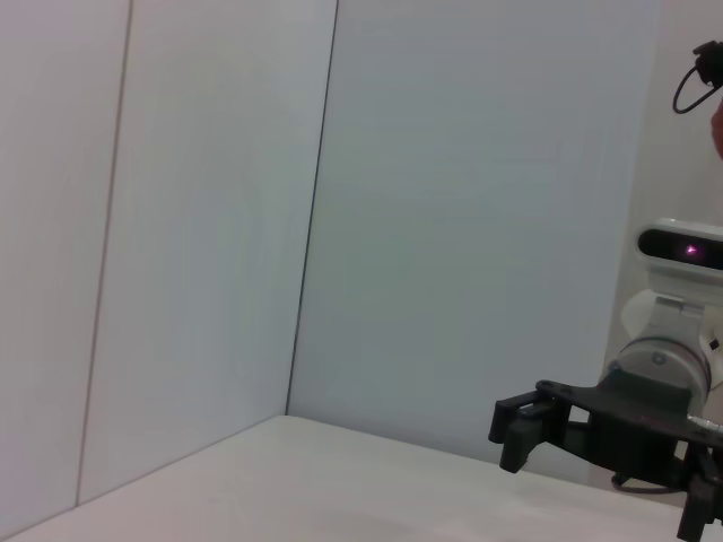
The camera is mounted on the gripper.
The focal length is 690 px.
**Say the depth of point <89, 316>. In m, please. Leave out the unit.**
0.520

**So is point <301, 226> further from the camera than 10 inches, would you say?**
Yep.

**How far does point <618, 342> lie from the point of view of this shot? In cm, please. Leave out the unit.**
77.6

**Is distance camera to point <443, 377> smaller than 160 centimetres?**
Yep.

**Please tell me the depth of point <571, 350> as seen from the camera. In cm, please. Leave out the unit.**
80.0

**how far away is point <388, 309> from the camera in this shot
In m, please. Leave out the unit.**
0.856

